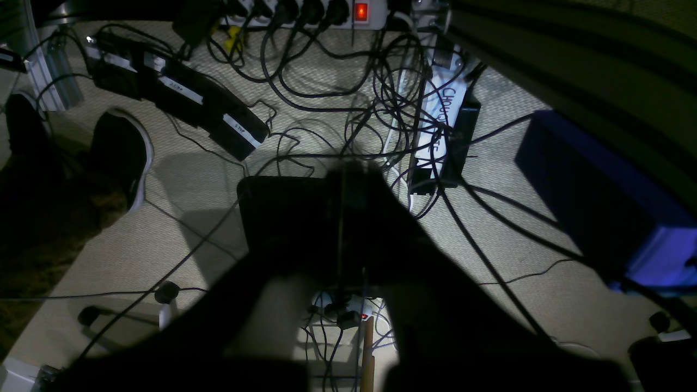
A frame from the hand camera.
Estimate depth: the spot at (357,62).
60.3 cm
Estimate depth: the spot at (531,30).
23.7 cm
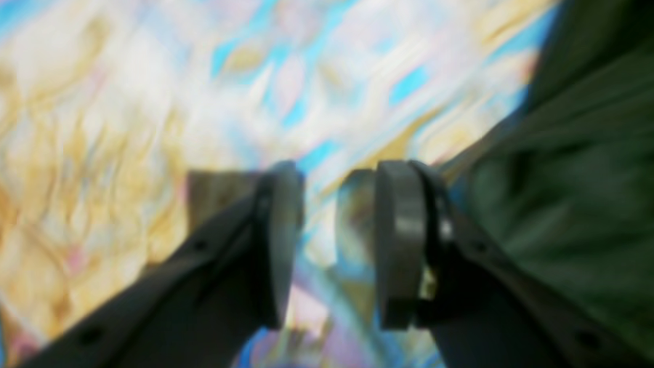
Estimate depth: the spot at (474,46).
13.3 cm
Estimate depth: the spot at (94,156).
13.4 cm
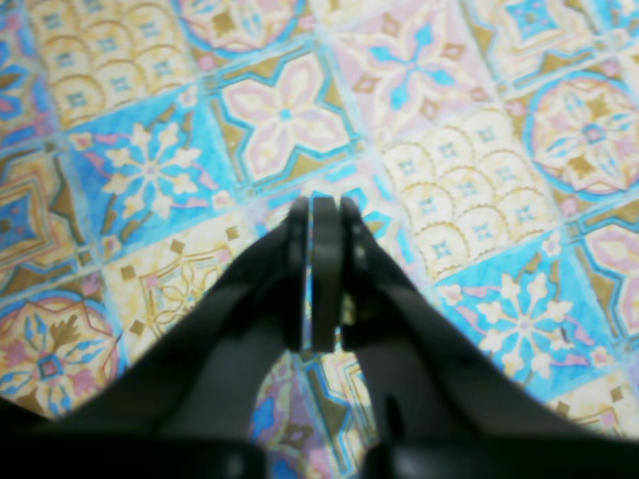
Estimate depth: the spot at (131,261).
21.8 cm
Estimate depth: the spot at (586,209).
22.3 cm
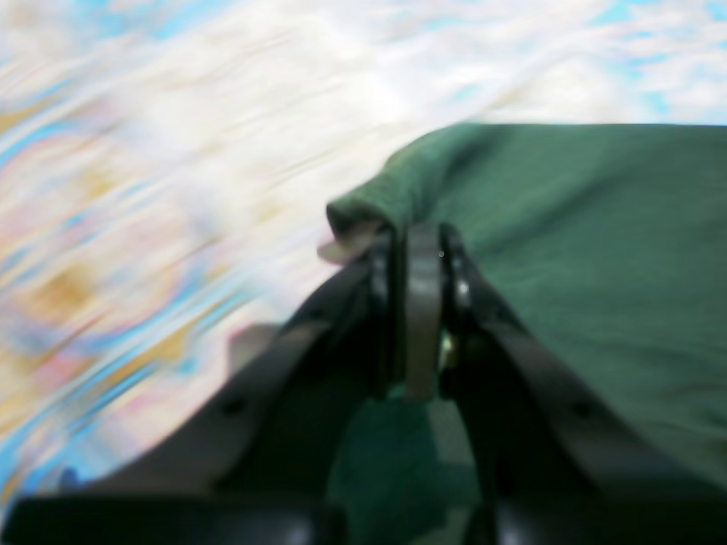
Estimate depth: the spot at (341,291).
9.4 cm
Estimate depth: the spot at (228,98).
17.6 cm
